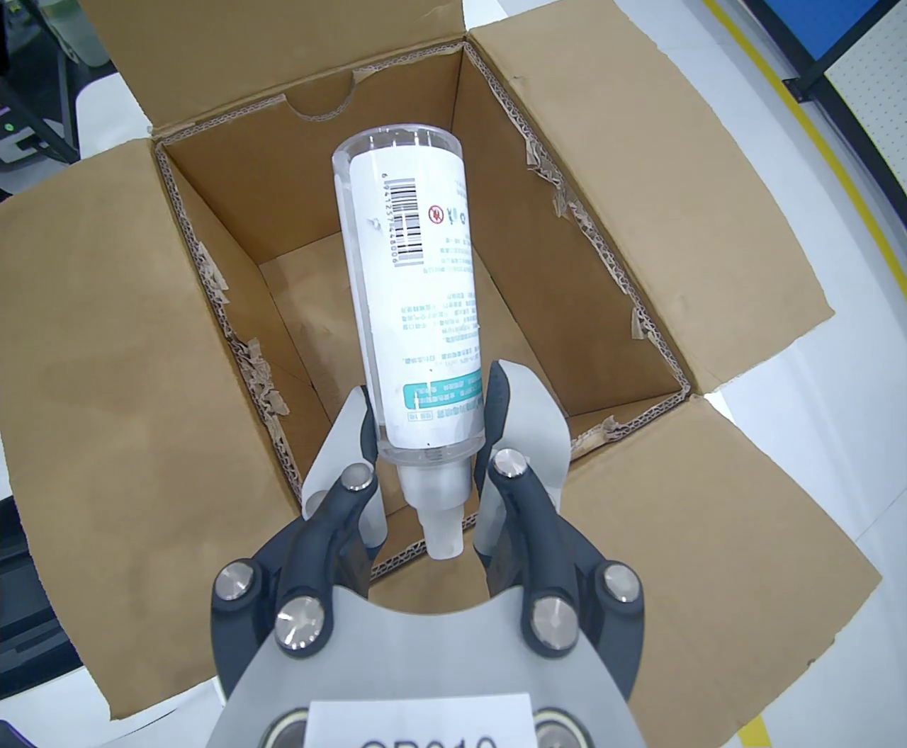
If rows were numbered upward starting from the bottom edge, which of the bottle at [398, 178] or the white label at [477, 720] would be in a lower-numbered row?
The white label

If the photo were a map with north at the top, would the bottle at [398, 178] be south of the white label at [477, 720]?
No

